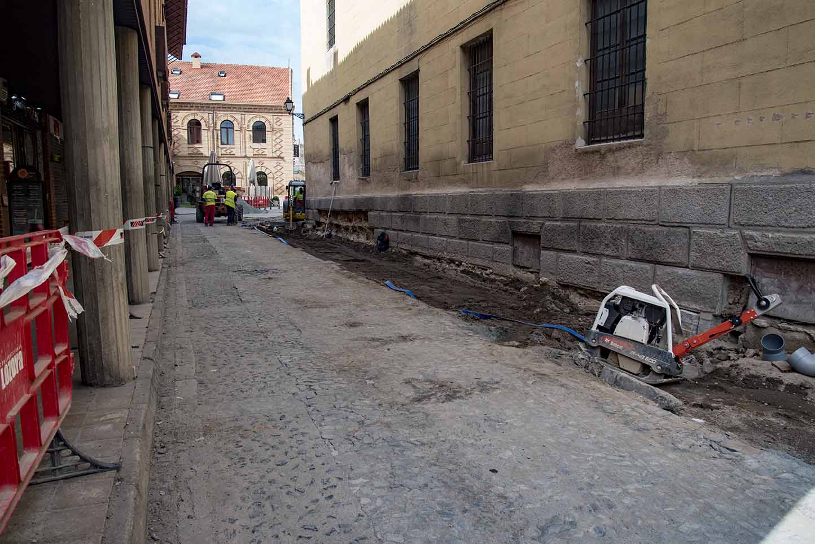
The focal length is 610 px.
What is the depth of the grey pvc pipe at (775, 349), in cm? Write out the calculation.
Endpoints: (773, 333), (773, 361)
Actual size ≈ 24.0 cm
Size in pixels = 361 - 333 = 28 px
Depth = focal length · actual size / size in pixels = 610 · 24.0 / 28 = 522.9 cm
